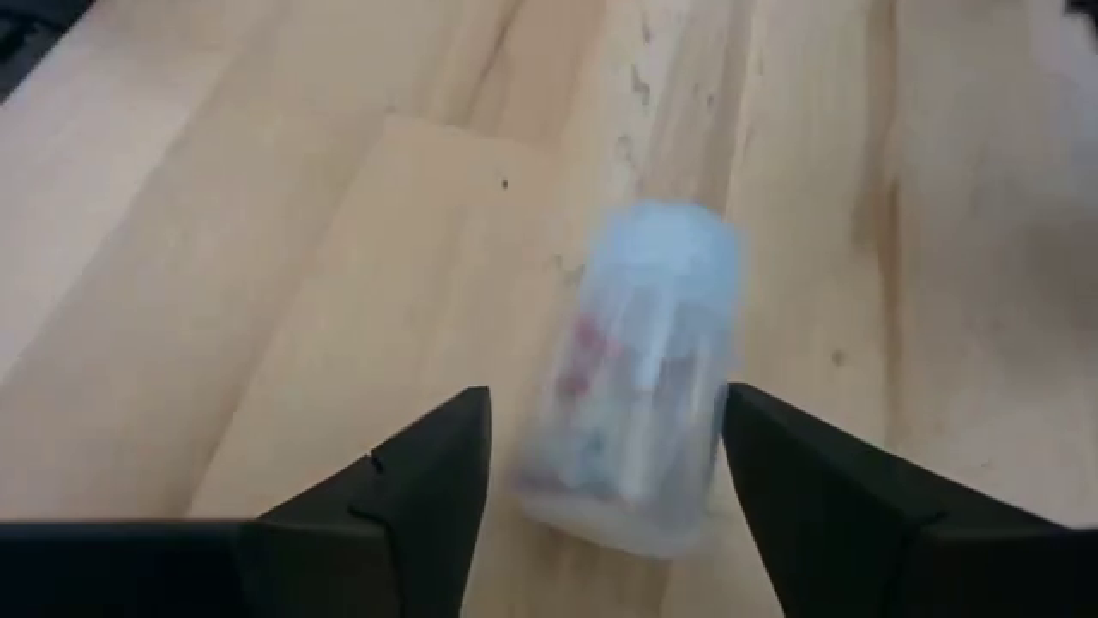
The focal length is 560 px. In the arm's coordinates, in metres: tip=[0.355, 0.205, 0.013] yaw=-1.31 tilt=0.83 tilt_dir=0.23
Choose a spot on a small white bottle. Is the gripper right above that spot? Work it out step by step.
Small white bottle: at (615, 462)
Going straight down, the gripper lands at: (608, 407)
Gap right in the picture ≈ 0.000 m
Gap up in the picture ≈ -0.010 m
Picture right, in the arm's axes = (cos(yaw), sin(yaw)) = (cos(-1.31), sin(-1.31)) = (0.258, -0.966)
Picture up, in the arm's axes = (-sin(yaw), cos(yaw)) = (0.966, 0.258)
Move = gap right * picture right + gap up * picture up = 0.000 * (0.258, -0.966) + (-0.010) * (0.966, 0.258) = (-0.010, -0.003) m
Target = tip + move = (0.355, 0.205) + (-0.010, -0.003) = (0.345, 0.202) m
Distance to move = sqrt((-0.010)^2 + (-0.003)^2) = 0.010 m
Lined up (within 0.02 m)? 0.010 < 0.02, so yes
